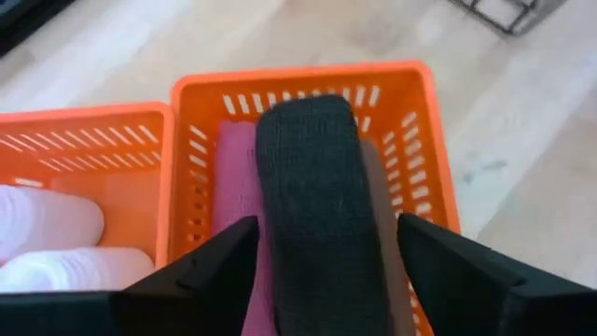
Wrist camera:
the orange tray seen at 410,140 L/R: Right.
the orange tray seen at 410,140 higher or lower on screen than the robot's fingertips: Higher.
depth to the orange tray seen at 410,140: 137mm.
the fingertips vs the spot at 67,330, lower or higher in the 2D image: Higher.
